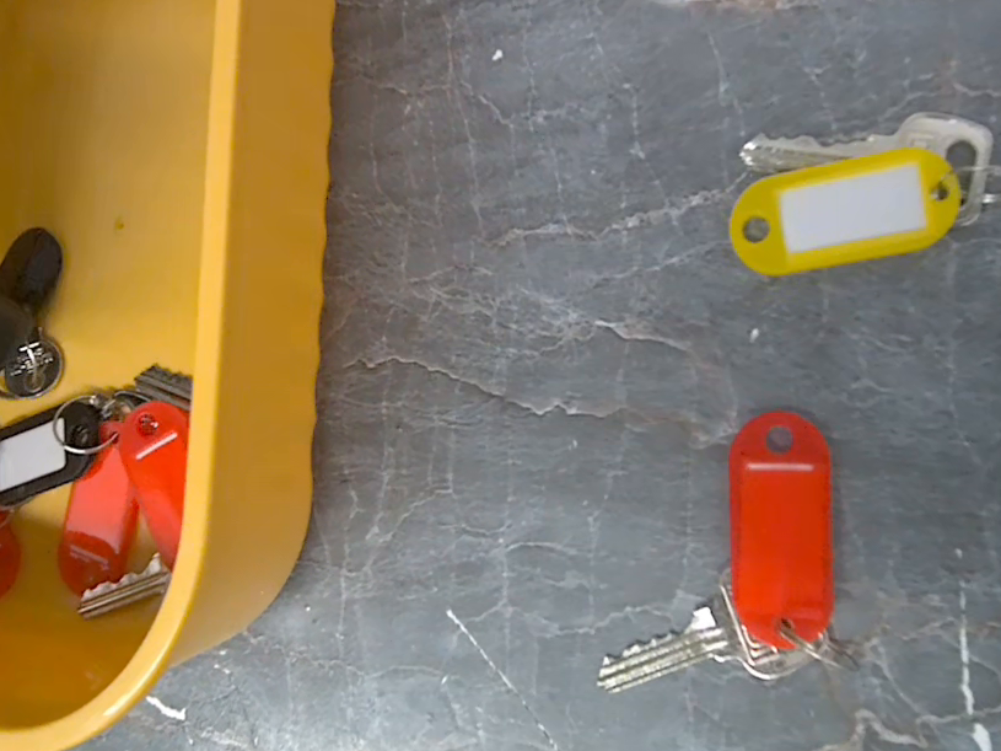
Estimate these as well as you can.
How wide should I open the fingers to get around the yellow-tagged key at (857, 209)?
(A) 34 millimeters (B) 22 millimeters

(B) 22 millimeters

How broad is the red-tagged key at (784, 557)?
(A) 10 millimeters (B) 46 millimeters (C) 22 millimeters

(C) 22 millimeters

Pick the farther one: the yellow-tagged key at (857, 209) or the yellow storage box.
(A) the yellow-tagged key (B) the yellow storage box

(B) the yellow storage box

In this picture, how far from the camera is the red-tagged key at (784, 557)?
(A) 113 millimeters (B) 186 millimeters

(B) 186 millimeters

